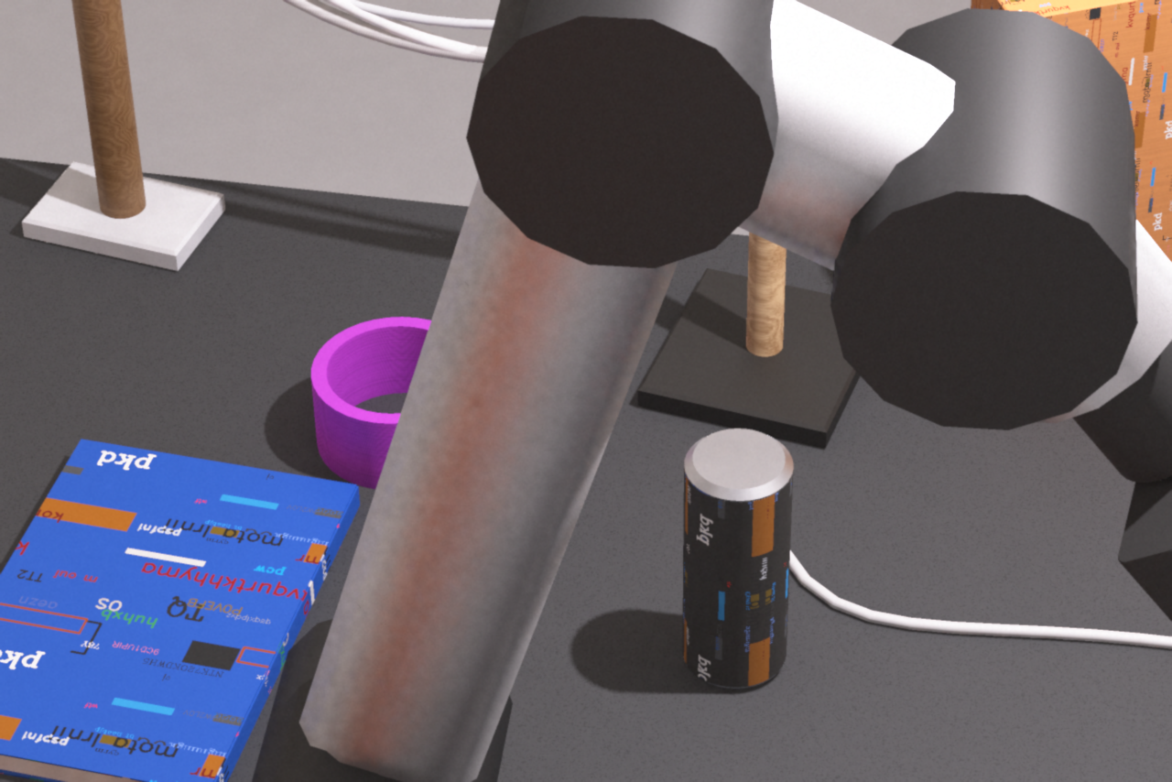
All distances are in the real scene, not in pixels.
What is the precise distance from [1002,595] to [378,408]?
0.369 meters

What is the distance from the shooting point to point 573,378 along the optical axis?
1207 millimetres

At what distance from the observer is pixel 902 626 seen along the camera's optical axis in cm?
163.5

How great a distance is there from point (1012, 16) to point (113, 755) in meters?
0.627

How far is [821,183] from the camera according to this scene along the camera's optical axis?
1129mm

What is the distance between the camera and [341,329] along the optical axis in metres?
1.837

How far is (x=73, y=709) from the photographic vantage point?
1.580 m

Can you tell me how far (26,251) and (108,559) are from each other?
30.3 centimetres

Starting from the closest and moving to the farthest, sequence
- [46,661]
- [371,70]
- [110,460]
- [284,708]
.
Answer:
1. [284,708]
2. [46,661]
3. [110,460]
4. [371,70]

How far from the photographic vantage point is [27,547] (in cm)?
167.4

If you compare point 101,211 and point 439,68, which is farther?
point 439,68

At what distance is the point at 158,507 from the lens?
1.697 metres

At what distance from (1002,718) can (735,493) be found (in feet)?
0.624

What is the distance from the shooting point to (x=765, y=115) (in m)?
1.099

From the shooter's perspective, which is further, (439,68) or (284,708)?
(439,68)

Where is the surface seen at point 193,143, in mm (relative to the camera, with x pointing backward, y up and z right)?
(-3053, 238, -377)

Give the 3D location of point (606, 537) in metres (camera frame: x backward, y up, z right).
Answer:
(-1.695, -0.078, 0.011)
